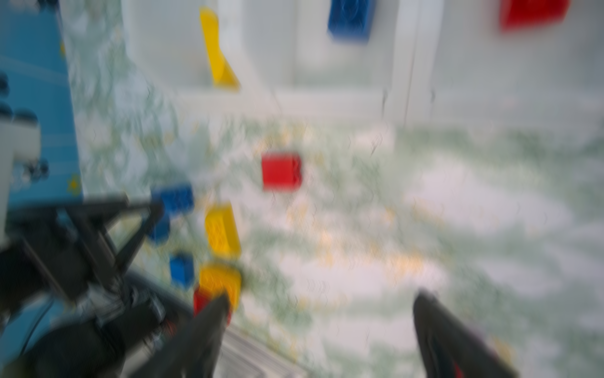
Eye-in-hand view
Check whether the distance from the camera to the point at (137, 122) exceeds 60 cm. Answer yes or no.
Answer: no
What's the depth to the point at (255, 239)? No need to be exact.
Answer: It's about 27 cm away.
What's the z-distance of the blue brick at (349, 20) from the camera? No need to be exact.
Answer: Depth: 17 cm.
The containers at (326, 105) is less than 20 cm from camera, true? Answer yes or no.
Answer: yes
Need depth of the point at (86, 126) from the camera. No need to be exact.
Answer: Somewhere near 38 cm.
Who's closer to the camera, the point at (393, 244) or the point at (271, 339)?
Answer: The point at (393, 244) is nearer.
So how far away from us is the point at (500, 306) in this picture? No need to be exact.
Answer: About 18 cm.
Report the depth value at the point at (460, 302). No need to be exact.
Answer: About 19 cm from the camera.
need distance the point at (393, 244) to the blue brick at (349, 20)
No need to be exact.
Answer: Best guess: 19 cm.
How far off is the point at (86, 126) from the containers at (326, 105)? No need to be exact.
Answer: Approximately 47 cm.
